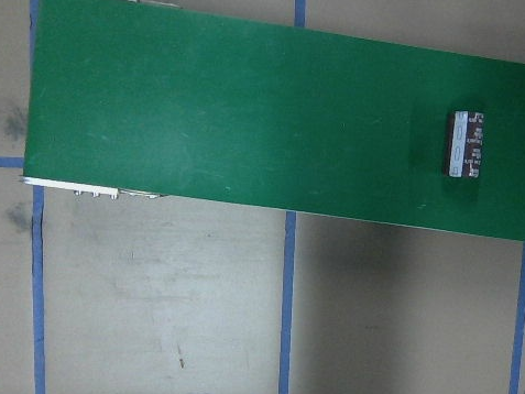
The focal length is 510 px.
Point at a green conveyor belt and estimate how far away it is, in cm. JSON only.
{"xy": [157, 99], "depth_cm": 41.6}
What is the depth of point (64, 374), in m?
0.505
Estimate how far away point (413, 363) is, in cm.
52.6
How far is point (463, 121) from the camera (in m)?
0.423
